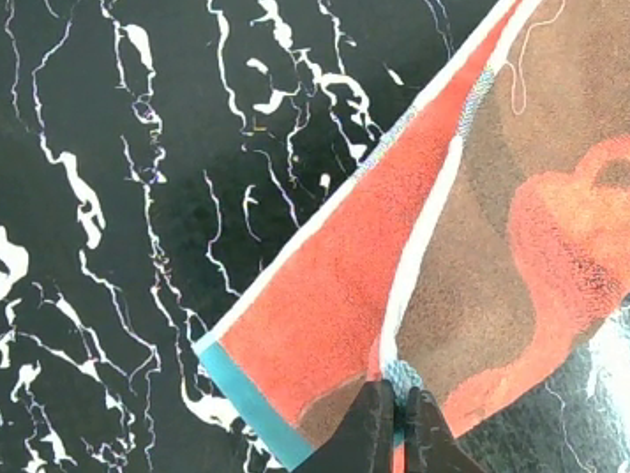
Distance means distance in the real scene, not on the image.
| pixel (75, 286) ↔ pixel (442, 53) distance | 21.5 centimeters. |
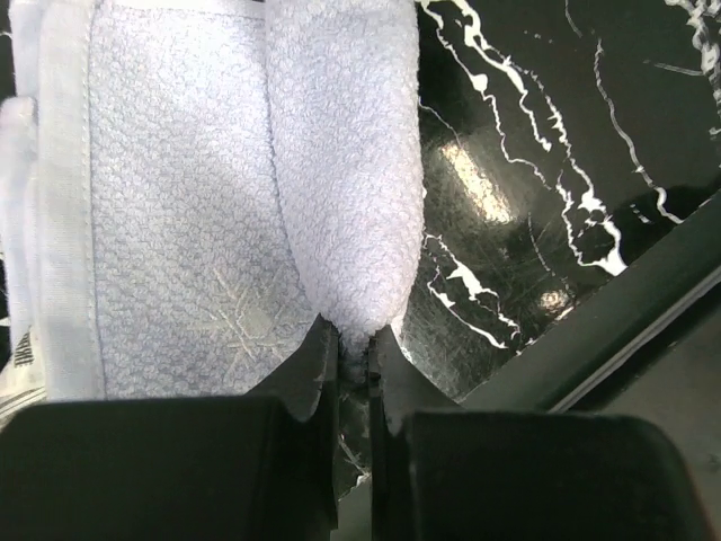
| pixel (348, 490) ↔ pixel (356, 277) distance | 9.4 centimeters. |
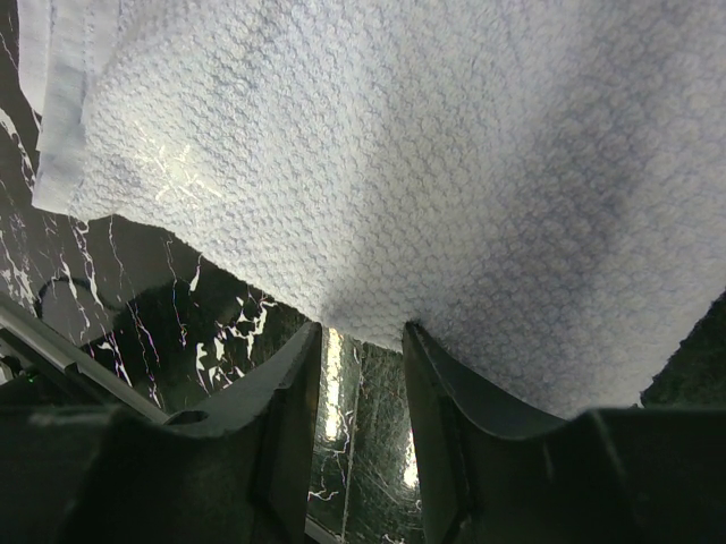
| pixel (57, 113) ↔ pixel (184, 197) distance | 7.1 centimeters. |
